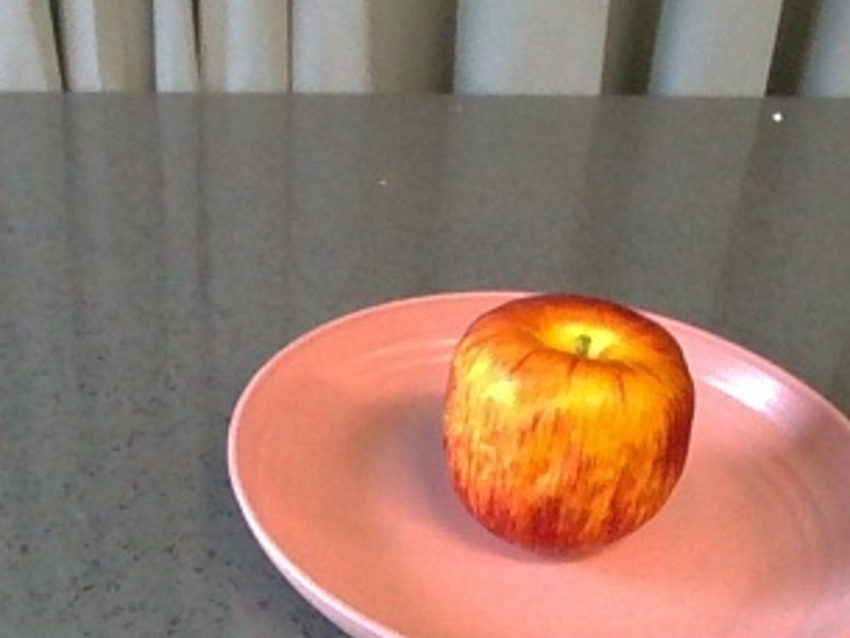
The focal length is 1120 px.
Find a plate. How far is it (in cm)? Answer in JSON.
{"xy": [725, 597], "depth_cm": 31.0}
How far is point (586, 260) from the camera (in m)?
0.514
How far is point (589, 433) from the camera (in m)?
0.289
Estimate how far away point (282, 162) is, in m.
0.618
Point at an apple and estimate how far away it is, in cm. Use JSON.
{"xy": [569, 405], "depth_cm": 29.0}
